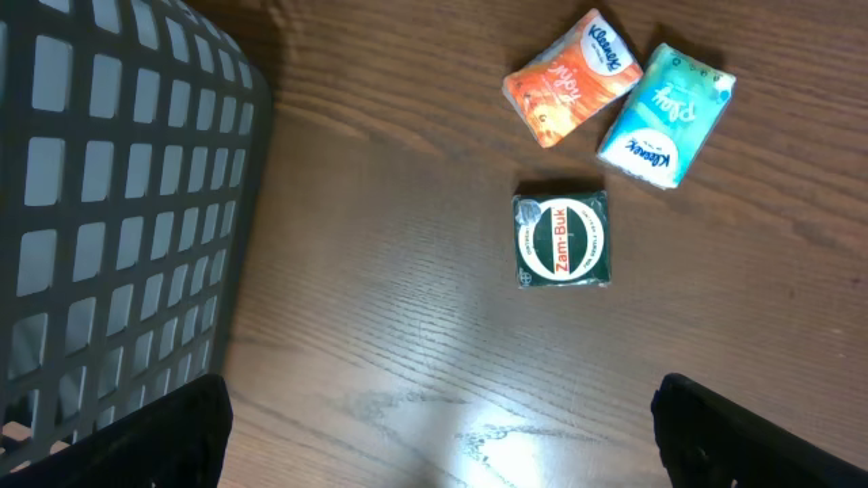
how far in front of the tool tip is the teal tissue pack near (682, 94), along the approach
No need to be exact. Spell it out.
Eight inches.

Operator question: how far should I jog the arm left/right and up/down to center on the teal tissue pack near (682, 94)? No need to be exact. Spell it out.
Right six inches, then up one inch.

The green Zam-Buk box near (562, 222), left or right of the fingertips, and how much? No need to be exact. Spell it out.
Right three inches.

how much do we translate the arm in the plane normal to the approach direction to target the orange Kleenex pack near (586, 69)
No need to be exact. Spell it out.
Right four inches, then up two inches.

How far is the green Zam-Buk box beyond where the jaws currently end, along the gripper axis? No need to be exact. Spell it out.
Eight inches.

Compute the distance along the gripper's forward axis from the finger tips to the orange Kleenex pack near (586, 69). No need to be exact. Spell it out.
Nine inches.

